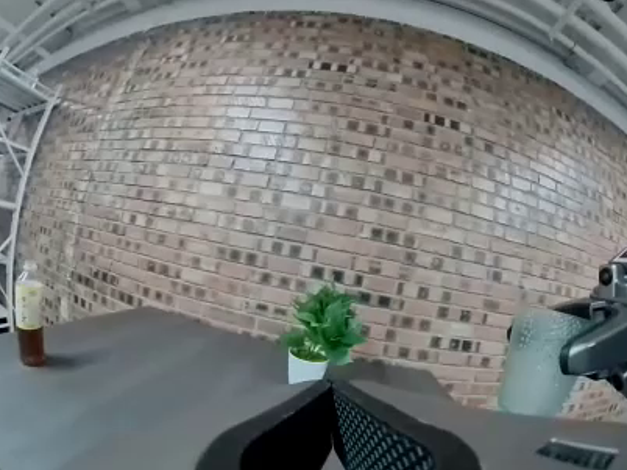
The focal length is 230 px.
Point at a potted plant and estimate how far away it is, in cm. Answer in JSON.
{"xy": [325, 338], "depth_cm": 52.3}
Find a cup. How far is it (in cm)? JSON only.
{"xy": [535, 384], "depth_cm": 13.0}
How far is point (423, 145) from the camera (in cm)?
87.0
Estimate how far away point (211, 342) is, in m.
0.702
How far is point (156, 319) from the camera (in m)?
0.741
